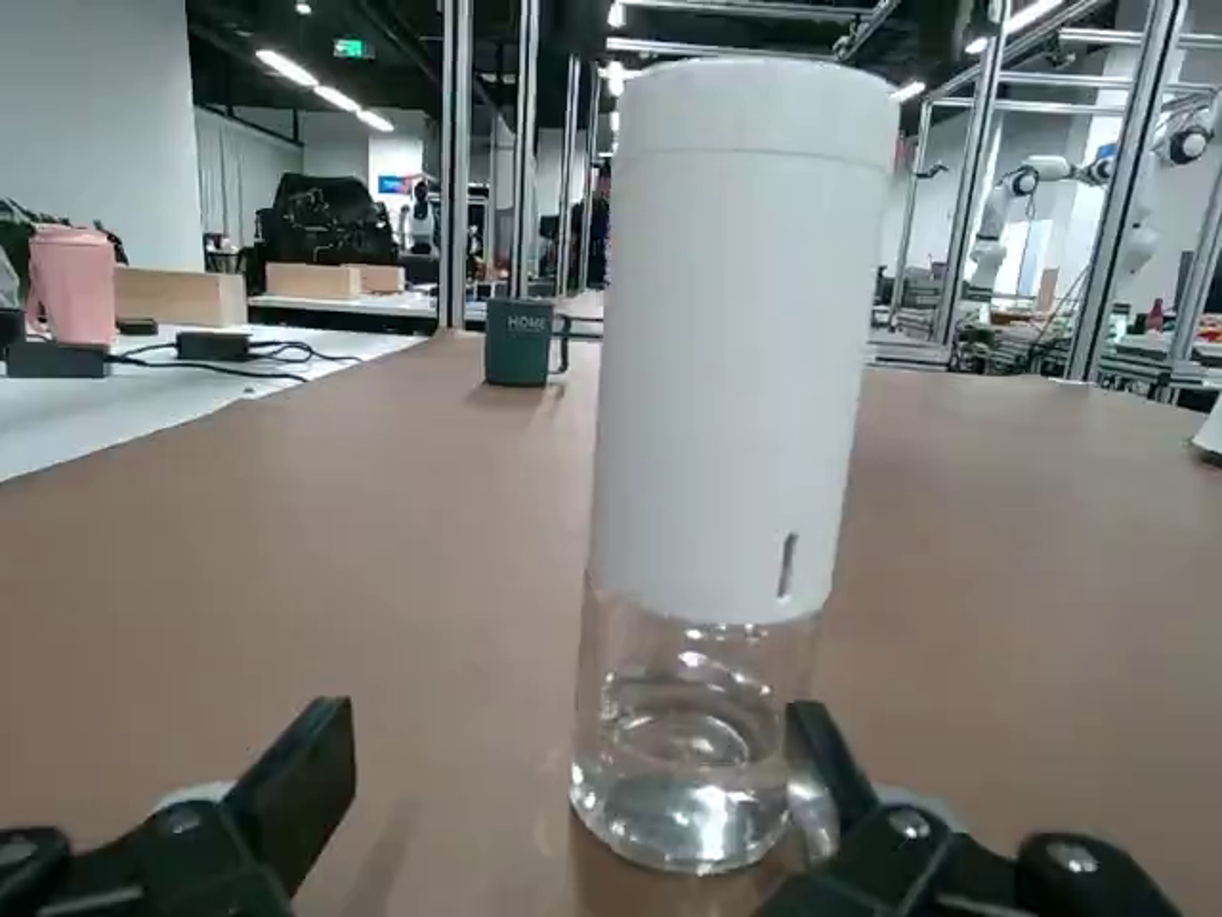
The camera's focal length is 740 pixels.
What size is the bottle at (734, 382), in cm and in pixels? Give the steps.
True size ≈ 17.9 cm
Opposite edges: (689, 871), (764, 60)
Size in the image = √((764 − 689)² + (871 − 60)²) = 814 px
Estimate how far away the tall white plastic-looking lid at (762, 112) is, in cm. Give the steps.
True size ≈ 5.3 cm
Opposite edges: (622, 109), (893, 116)
Size in the image = √((893 − 622)² + (116 − 109)²) = 271 px
Distance = focal length × true size / size in the image = 740 × 5.3 / 271 = 14.5 cm
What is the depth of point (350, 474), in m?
0.494
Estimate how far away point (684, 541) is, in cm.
15.9
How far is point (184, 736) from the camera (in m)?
0.220
